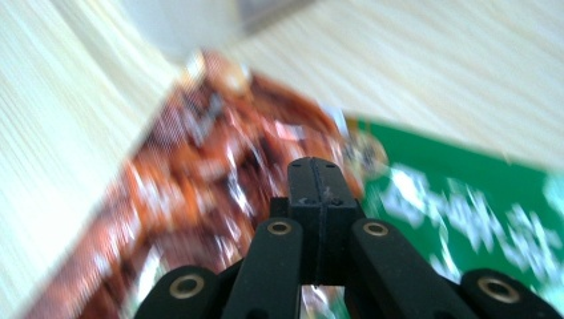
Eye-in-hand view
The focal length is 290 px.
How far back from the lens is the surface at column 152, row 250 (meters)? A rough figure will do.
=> approx. 0.12 m
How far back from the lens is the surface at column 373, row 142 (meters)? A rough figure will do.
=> approx. 0.14 m
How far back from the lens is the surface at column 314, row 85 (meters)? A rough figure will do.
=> approx. 0.16 m
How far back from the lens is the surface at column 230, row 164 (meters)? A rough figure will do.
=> approx. 0.13 m
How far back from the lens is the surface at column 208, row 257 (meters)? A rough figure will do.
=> approx. 0.09 m
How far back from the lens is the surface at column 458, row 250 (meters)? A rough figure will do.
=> approx. 0.12 m
